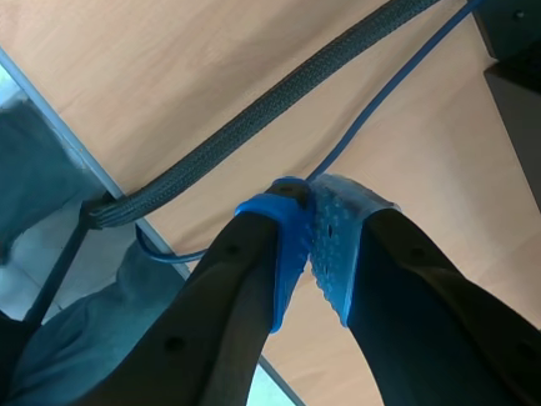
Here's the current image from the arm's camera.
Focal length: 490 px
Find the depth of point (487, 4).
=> Around 27.8 cm.
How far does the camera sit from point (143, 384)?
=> Around 6.2 cm.
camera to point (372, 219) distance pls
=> Around 10.3 cm.
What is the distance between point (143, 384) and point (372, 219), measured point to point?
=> Around 5.9 cm.
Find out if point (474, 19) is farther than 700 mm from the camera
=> No.
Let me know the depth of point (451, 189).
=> Around 33.6 cm.
